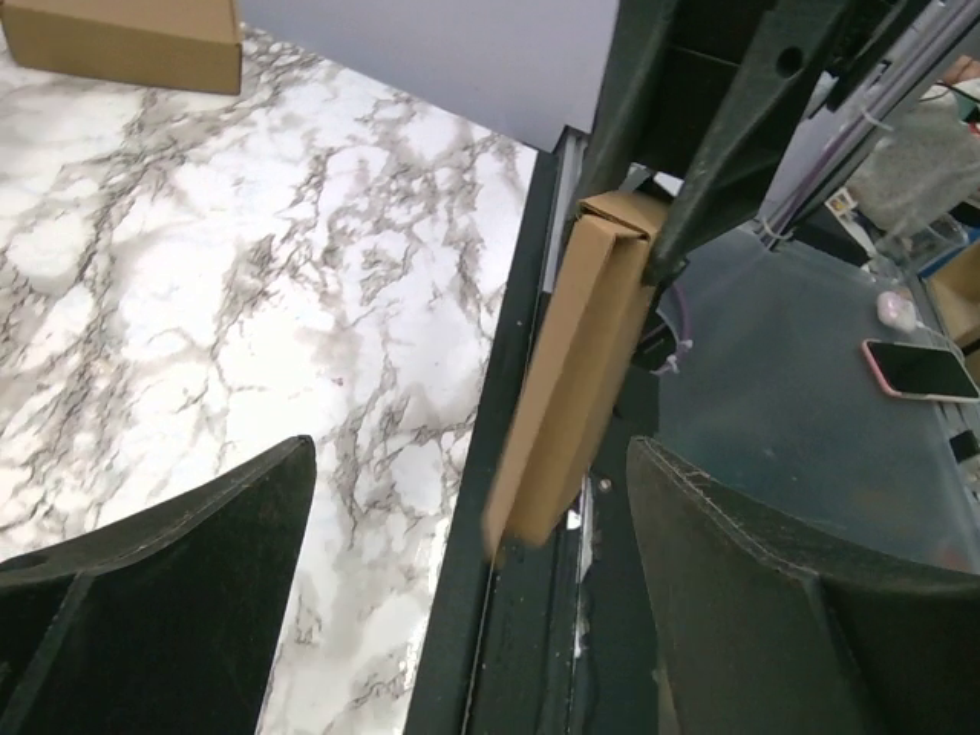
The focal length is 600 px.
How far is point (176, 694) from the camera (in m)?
0.085
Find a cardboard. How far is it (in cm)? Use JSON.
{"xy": [601, 299], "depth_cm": 19.9}
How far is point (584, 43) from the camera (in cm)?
67.3
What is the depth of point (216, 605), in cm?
9.8
